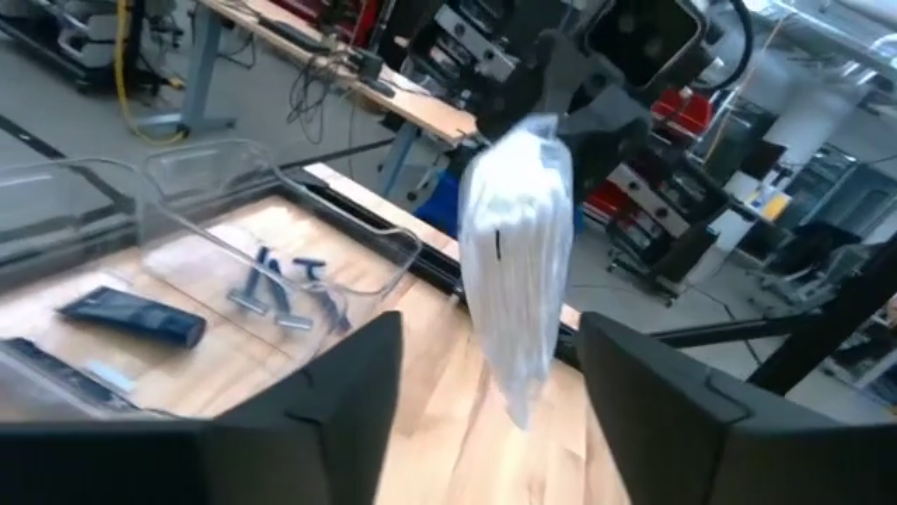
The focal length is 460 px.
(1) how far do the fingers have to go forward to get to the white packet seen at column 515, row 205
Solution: Around 0.030m to go.
